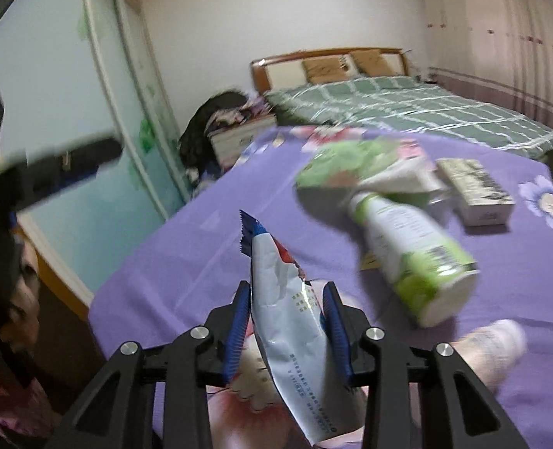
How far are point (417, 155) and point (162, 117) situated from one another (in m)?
1.905

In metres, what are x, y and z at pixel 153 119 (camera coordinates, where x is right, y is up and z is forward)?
(-0.846, 0.718, 1.358)

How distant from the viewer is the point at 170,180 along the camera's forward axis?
59.65 inches

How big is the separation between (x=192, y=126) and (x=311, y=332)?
2.169 meters

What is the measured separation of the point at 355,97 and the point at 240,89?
111.5 cm

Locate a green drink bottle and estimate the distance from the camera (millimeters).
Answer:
(412,256), 142 millimeters

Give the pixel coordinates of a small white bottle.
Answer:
[490,345]

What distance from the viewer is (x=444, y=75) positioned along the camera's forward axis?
83.44 inches

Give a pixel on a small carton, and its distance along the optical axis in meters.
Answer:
(478,194), 0.196 meters

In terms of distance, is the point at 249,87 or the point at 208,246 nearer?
the point at 208,246

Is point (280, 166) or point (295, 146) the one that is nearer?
point (280, 166)

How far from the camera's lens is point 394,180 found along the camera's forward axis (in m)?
0.210

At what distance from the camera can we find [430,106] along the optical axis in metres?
1.252

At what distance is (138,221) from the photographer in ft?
2.573

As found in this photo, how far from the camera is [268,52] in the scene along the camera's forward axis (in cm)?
191.8

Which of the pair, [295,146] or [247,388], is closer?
[247,388]

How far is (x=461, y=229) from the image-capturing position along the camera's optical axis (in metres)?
0.205

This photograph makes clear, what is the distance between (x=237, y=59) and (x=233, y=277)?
2.370 m

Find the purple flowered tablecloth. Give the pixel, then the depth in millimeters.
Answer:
(196,256), 274 millimeters

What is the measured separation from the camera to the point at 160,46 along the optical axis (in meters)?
1.595

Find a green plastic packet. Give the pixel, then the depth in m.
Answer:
(339,163), 0.259 m

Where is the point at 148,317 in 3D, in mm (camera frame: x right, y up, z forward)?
(-137, -97, 213)
